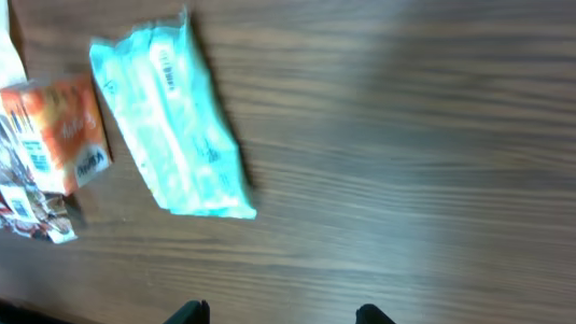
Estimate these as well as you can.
length the teal wipes pack at (152, 76) please 12.6 cm.
distance from the teal wipes pack at (152, 76) to the orange packet at (52, 107)? 7.0 cm.
